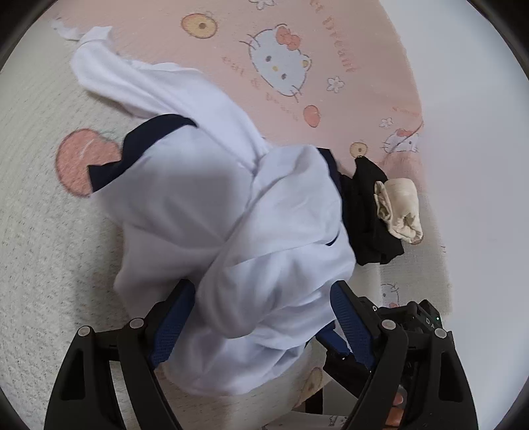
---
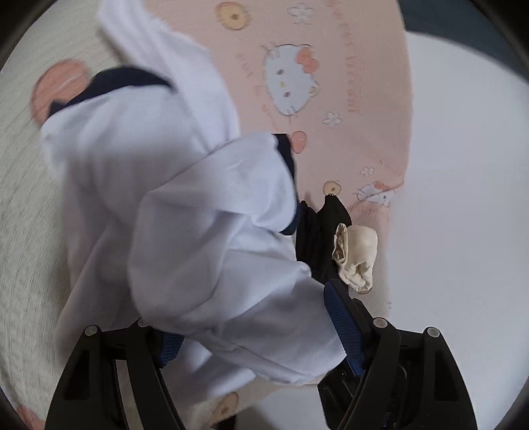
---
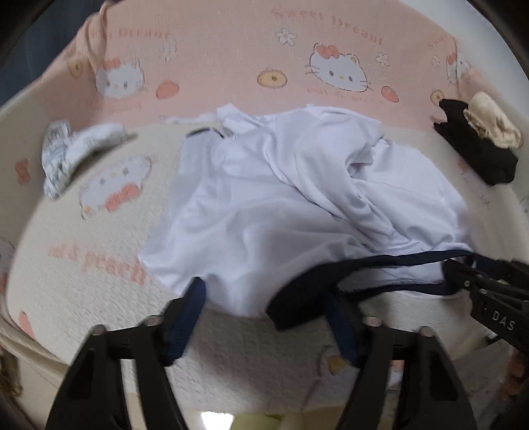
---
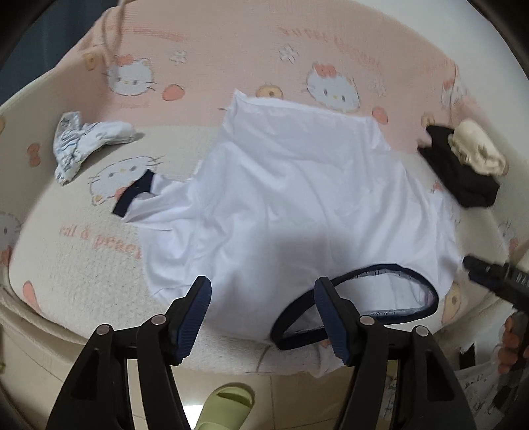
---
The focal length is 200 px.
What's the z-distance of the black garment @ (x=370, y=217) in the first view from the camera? Somewhere near 36.3 centimetres.
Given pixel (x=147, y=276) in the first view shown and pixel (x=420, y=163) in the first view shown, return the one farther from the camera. Pixel (x=420, y=163) in the first view shown is more distant.
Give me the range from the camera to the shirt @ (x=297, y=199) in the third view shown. Depth: 15.1 centimetres.
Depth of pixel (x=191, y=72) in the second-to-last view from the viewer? It's 38.6 centimetres away.
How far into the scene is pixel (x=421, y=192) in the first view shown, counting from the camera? 48.8 centimetres from the camera.
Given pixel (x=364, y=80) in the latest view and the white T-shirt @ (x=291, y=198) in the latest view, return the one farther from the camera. The more distant is pixel (x=364, y=80) in the latest view.
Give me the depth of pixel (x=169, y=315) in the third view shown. 7.8 centimetres, roughly.
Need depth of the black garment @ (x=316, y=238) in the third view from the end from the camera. Around 40.8 centimetres.
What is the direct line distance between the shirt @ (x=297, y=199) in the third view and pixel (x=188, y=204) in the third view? My estimate is 8.8 centimetres.
